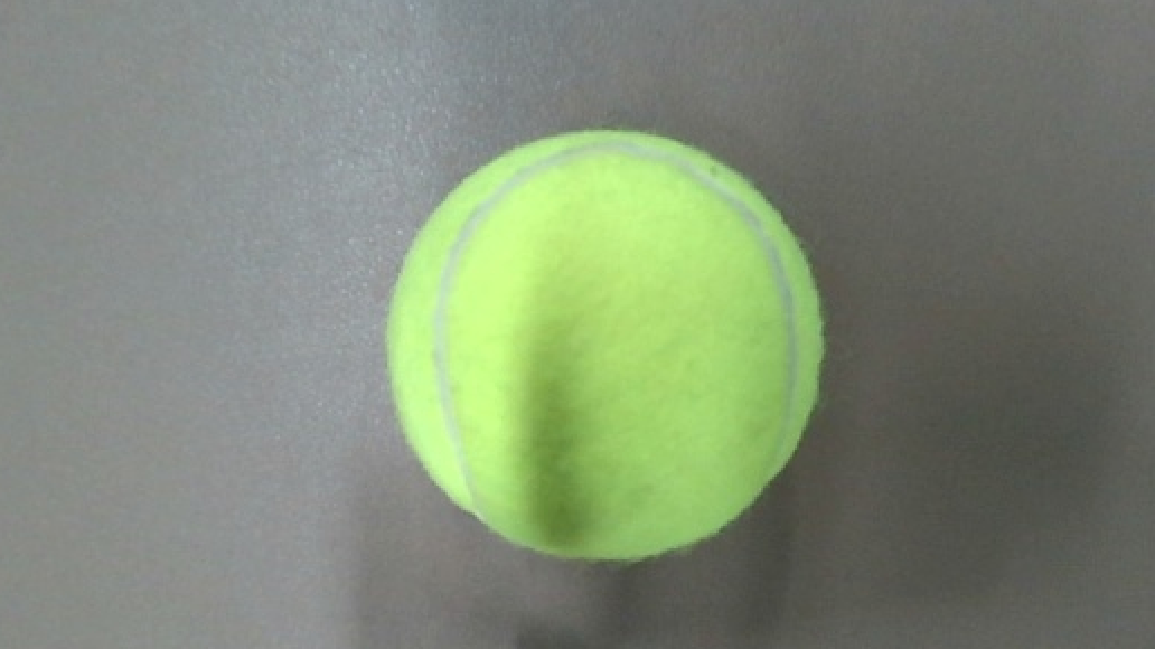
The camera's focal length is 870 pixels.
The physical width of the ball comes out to two inches.
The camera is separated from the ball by four inches.
